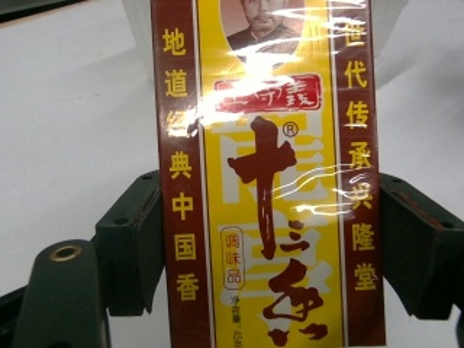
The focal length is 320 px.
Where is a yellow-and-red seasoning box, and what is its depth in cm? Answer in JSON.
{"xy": [264, 89], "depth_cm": 7.6}
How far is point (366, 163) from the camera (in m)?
0.076
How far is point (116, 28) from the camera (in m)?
0.349
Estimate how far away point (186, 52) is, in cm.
7.6
